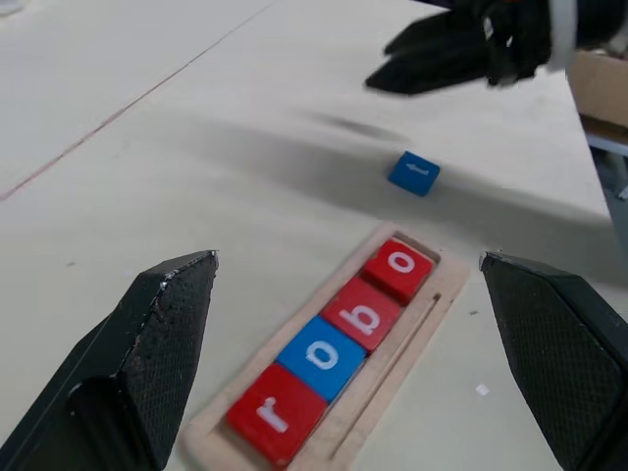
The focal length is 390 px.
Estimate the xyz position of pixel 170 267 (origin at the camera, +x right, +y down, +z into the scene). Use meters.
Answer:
(-0.030, 0.006, 0.081)

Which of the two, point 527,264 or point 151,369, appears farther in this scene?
point 527,264

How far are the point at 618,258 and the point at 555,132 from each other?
0.159 meters

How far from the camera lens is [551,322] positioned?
7.2 cm

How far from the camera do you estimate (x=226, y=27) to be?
401 millimetres

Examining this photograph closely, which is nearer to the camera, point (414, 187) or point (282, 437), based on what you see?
point (282, 437)

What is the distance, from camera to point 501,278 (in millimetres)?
92

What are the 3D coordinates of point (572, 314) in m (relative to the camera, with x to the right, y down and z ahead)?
(0.045, 0.014, 0.067)

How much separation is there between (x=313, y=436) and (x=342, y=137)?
21.6 cm

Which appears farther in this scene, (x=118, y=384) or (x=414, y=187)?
(x=414, y=187)

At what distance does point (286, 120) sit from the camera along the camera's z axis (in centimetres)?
30.4

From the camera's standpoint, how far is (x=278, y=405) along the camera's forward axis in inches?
6.20

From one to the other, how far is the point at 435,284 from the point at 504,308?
0.131 m

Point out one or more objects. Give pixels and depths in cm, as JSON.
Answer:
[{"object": "wooden tray", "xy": [392, 365], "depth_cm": 18.3}]

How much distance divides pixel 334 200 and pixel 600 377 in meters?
0.201

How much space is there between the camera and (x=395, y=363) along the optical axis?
0.184 meters

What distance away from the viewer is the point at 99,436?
0.189ft

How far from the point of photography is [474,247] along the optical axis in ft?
0.801
